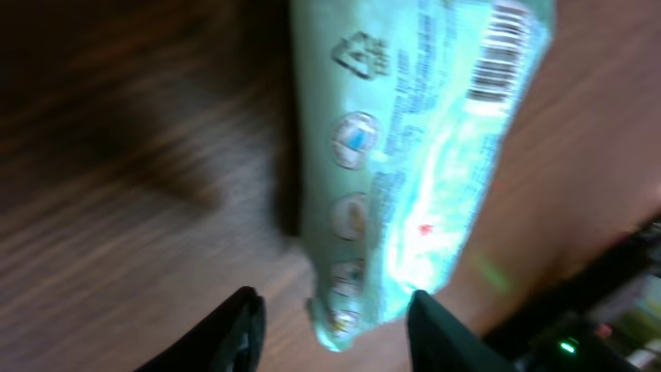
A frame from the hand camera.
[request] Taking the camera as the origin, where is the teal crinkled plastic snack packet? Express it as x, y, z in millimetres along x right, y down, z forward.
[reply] 19, -27, 76
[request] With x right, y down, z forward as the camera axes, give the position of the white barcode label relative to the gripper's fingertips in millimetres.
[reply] 44, -63, -9
